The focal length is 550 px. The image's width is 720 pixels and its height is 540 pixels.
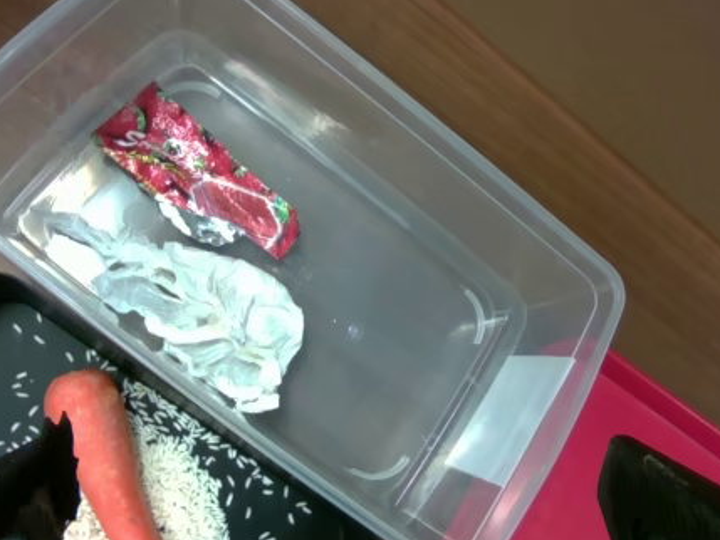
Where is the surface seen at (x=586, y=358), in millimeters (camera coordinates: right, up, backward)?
(119, -46, -290)

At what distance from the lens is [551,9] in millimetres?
415

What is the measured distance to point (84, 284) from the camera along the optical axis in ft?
1.036

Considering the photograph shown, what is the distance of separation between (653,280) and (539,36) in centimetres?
21.4

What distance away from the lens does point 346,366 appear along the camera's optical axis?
0.354 meters

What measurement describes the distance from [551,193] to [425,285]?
13.8 centimetres

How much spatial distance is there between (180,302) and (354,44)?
0.241m

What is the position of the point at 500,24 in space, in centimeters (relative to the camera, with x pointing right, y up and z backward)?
(11.1, 19.5, -43.4)

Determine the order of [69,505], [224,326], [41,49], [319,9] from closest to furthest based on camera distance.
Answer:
1. [69,505]
2. [41,49]
3. [224,326]
4. [319,9]

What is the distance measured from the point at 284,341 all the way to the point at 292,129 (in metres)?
0.150

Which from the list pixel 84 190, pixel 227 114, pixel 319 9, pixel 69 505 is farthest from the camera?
pixel 319 9

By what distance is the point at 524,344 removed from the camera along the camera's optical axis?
0.360 meters

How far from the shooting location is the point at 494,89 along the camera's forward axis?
0.442 m

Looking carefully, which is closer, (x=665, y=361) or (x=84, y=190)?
(x=84, y=190)

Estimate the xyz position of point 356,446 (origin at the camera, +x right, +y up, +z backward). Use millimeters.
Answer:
(-2, -112, -345)

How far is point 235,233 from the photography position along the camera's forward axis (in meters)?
0.345

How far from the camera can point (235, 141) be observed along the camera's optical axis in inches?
14.40

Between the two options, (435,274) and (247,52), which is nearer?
(247,52)

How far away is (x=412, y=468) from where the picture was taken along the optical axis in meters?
0.348

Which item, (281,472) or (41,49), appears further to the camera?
(281,472)

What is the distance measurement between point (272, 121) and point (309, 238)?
0.285 feet

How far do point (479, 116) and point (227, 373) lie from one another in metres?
0.278

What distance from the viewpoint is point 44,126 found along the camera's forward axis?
30.2 cm
